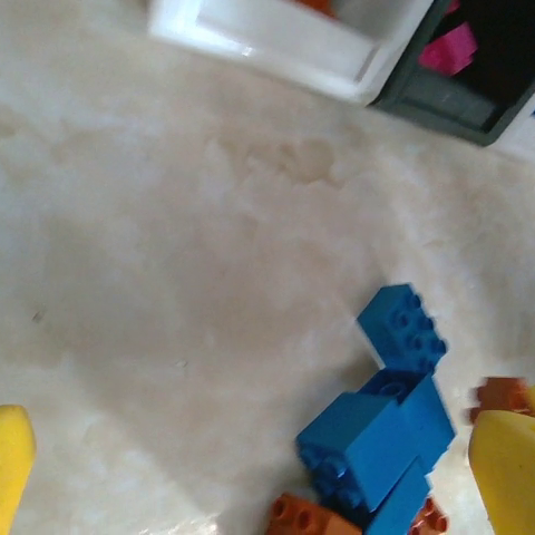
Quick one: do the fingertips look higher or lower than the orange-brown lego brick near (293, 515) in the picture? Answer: The fingertips are higher in the picture.
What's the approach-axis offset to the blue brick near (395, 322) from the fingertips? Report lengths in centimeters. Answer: The along-axis distance from the fingertips to the blue brick near (395, 322) works out to 12.3 cm.
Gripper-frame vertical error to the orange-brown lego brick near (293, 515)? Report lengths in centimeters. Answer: The gripper's vertical error to the orange-brown lego brick near (293, 515), expressed in its own frame, is 9.7 cm down.
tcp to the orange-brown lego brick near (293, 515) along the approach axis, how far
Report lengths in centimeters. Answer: The orange-brown lego brick near (293, 515) lies ahead of the gripper tips, along the gripper axis, by 4.8 cm.
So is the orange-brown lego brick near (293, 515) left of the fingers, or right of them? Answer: In this image, the orange-brown lego brick near (293, 515) sits on the gripper's right.
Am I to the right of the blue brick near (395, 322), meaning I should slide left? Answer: nope
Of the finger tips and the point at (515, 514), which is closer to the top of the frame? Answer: The finger tips are closer to the top edge than the point at (515, 514).
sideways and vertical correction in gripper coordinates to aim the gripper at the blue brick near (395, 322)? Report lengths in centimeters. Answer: The sideways and vertical offset from the gripper's axis to the blue brick near (395, 322) is 7.4 cm right and 5.1 cm down.
